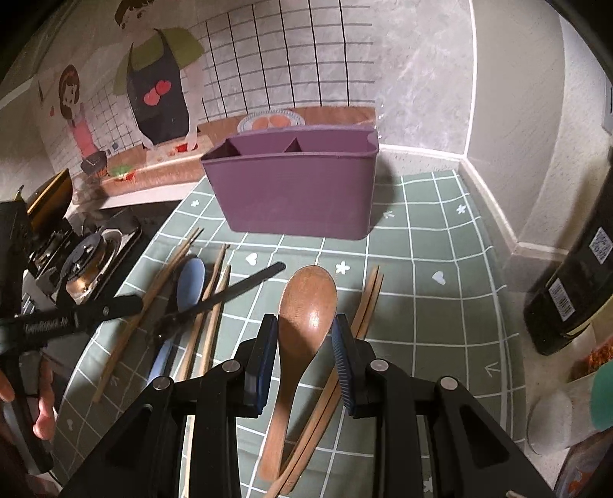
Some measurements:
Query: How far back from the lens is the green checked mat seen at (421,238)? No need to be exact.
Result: Approx. 246 mm
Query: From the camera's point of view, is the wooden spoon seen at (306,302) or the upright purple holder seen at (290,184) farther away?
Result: The upright purple holder
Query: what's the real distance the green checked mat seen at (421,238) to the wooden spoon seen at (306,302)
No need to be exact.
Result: Approx. 187 mm
